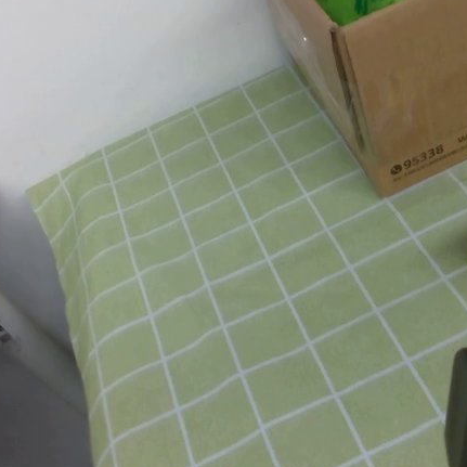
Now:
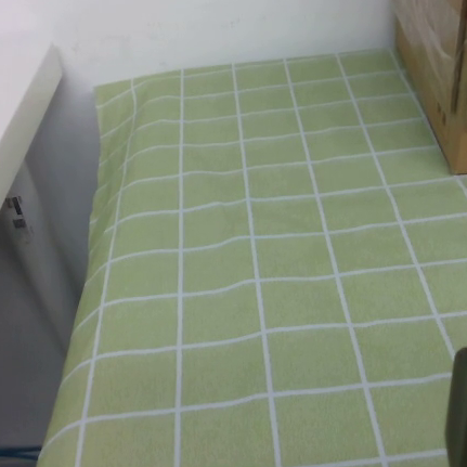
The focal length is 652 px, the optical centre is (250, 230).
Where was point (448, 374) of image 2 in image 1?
[432, 420]
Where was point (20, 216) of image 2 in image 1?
[3, 331]
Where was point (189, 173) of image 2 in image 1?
[145, 271]
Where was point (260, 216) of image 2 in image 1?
[224, 299]
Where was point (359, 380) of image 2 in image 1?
[359, 452]
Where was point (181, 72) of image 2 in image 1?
[102, 151]
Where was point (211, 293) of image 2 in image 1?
[205, 398]
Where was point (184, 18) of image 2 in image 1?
[86, 103]
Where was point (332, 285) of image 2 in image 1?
[308, 356]
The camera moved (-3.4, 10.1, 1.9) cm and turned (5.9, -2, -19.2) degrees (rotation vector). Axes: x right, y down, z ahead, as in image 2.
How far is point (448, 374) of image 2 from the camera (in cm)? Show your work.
Match in image 1: (432, 420)
Lens distortion: small
Corrected for the turn = (432, 420) rotated by (-5.9, 2, 19.2) degrees = (376, 553)
Shift in y = 553 - 374 = 179 px
Pixels from centre = 553 - 230 = 323 px
Depth = (focal length × move down - pixels from centre × move ahead) / shift = (652 × 10.1 - 323 × 1.9) / 179 = (6585.2 - 613.7) / 179 = 5971.5 / 179 = 33.4 cm
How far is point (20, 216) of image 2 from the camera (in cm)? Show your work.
Match in image 1: (3, 331)
Lens distortion: small
Corrected for the turn = (3, 331) rotated by (-5.9, 2, 19.2) degrees = (-6, 314)
Shift in y = 314 - 216 = 98 px
Pixels from centre = 314 - 230 = 84 px
Depth = (focal length × move down - pixels from centre × move ahead) / shift = (652 × 10.1 - 84 × 1.9) / 98 = (6585.2 - 159.6) / 98 = 6425.6 / 98 = 65.6 cm
